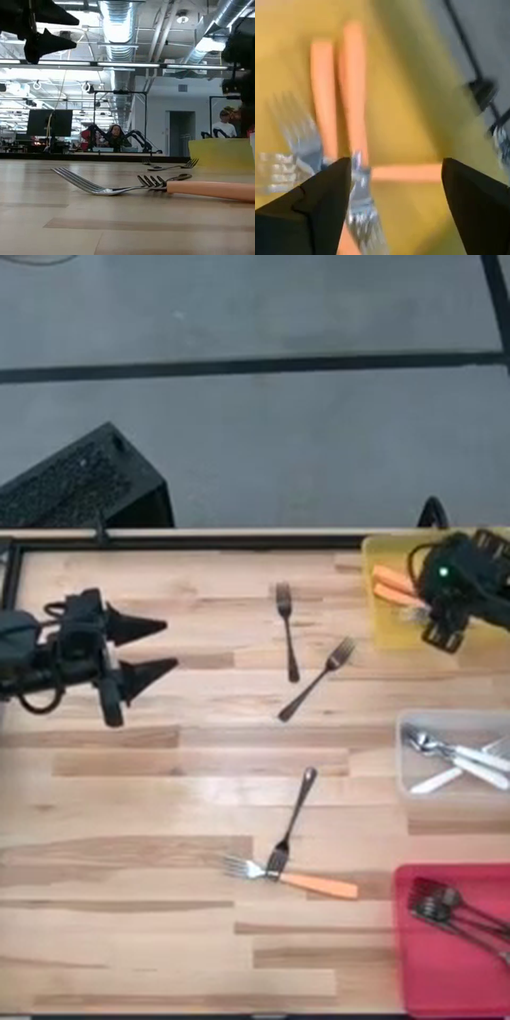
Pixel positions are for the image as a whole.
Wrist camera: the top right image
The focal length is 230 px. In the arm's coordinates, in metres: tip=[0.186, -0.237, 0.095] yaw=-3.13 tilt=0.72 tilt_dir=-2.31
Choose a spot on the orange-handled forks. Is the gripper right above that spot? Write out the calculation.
Orange-handled forks: pixel (346, 79)
Where the gripper would land: (326, 165)
Gap right in the picture ≈ 0.007 m
Gap up in the picture ≈ 0.071 m
Picture right, in the arm's axes = (cos(yaw), sin(yaw)) = (cos(-3.13), sin(-3.13)) = (-1.000, -0.012)
Picture up, in the arm's axes = (-sin(yaw), cos(yaw)) = (0.012, -1.000)
Move = gap right × picture right + gap up × picture up = 0.007 × (-1.000, -0.012) + 0.071 × (0.012, -1.000) = (-0.006, -0.071) m
Goal = tip + move = (0.186, -0.237) + (-0.006, -0.071) = (0.180, -0.308) m
Distance to move = √((-0.006)² + (-0.071)²) = 0.071 m
Lined up (within 0.02 m)? 0.071 ≥ 0.02, so no
